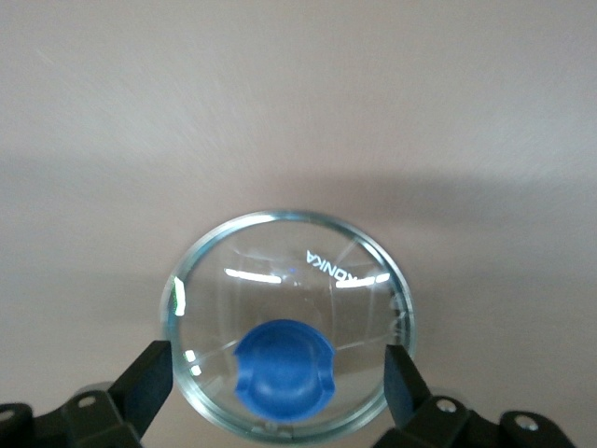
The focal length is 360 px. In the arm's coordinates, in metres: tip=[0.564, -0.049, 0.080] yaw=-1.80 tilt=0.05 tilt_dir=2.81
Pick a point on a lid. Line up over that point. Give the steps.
Lid: at (284, 305)
Going straight down, the gripper lands at: (282, 336)
Offset right in the image ≈ -0.001 m
Offset up in the image ≈ -0.002 m
Image right, in the arm's axes = (cos(yaw), sin(yaw)) = (cos(-1.80), sin(-1.80)) = (-0.227, -0.974)
Image up, in the arm's axes = (-sin(yaw), cos(yaw)) = (0.974, -0.227)
Move = offset right * image right + offset up * image up = -0.001 * (-0.227, -0.974) + (-0.002) * (0.974, -0.227) = (-0.002, 0.001) m
Goal = tip + move = (0.564, -0.049) + (-0.002, 0.001) = (0.562, -0.048) m
Distance to move = sqrt((-0.002)^2 + 0.001^2) = 0.002 m
Lined up to begin with (within 0.02 m)? 0.002 < 0.02, so yes
